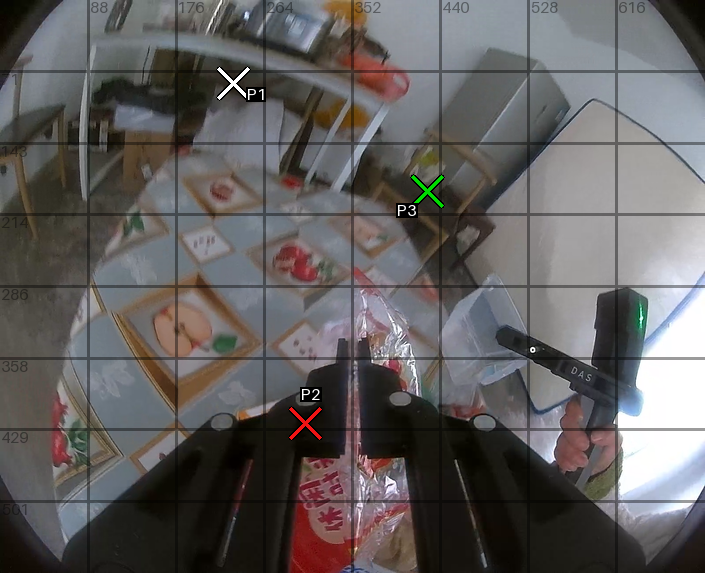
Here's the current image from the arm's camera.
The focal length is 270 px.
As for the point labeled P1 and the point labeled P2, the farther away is the point labeled P1.
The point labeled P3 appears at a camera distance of 133 centimetres.
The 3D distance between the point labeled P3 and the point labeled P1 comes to 136 centimetres.
